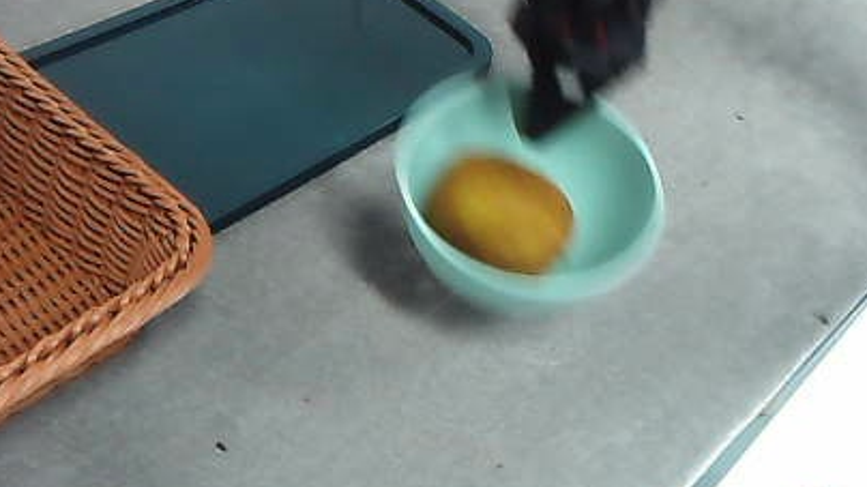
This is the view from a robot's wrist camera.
how wide the orange-brown fruit seen at (501, 211) is?
=> 2.8 inches
How far away does the orange-brown fruit seen at (501, 211) sit from the point where this was shot?
=> 18.0 inches
Say which is nearer to the lens: the bowl seen at (629, 192) or the plate seen at (267, 63).
=> the bowl
